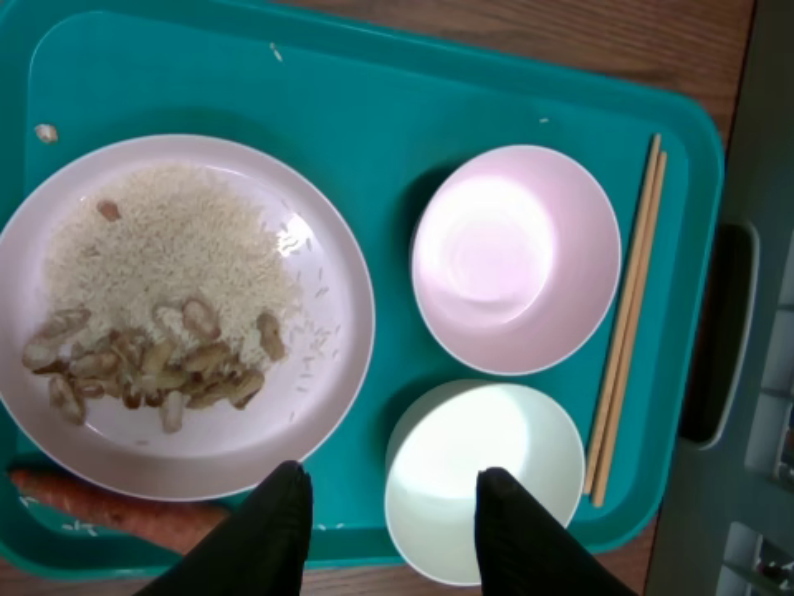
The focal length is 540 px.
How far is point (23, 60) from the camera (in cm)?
24.8
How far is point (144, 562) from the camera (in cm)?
29.4
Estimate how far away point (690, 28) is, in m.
0.34
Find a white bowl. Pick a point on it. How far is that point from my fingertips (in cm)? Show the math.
Where the fingertips would meet: pixel (389, 490), depth ≈ 9.5 cm
White bowl: pixel (204, 462), depth ≈ 29.6 cm
Forward = object depth - fingertip depth = 29.6 - 9.5 = 20.1 cm
Right of the fingertips ≈ -10.4 cm
Down from the fingertips ≈ 5.6 cm
Straight-line distance = √(forward² + right² + down²) = √(20.1² + (-10.4)² + 5.6²) = 23.3 cm
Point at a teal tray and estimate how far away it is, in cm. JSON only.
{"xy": [373, 105], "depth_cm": 29.6}
